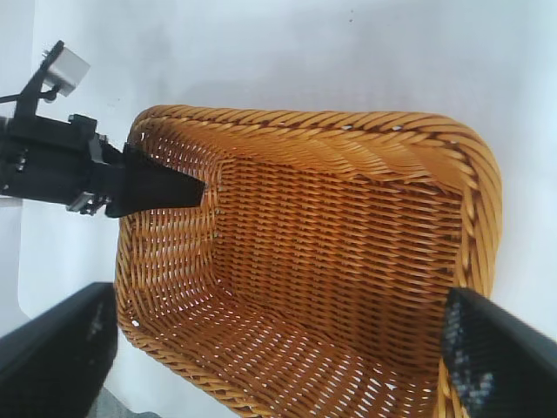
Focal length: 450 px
Input: For this image, determine the depth of the surface at 302,343.
Output: 33.4 centimeters
Input: Locate the basket and estimate the distance from the camera (cm). It may not be in the frame, in which case answer N/A.
Output: 348,253, 32.5 centimeters
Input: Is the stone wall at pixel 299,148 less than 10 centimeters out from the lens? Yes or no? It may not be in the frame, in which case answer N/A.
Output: N/A
Input: Any idea how far the surface at 86,160 is from the surface at 43,337?
Output: 21.5 centimeters
